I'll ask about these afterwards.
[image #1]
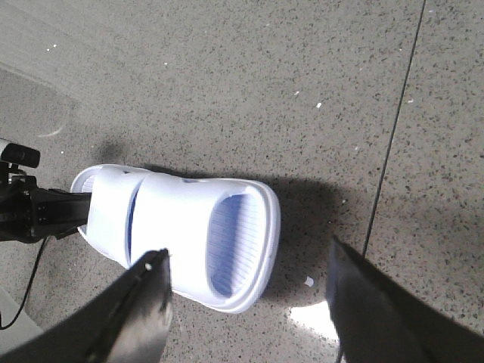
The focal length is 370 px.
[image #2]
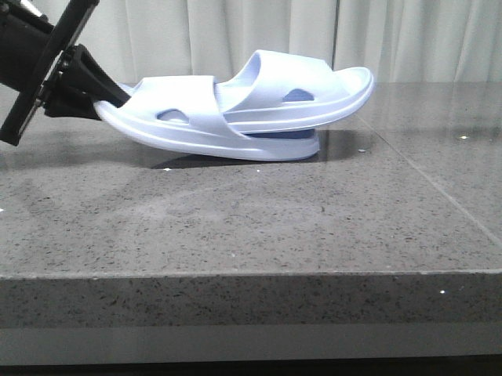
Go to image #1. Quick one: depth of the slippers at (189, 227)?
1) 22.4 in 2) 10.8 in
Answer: 2
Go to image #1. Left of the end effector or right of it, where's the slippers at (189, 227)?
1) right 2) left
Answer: 2
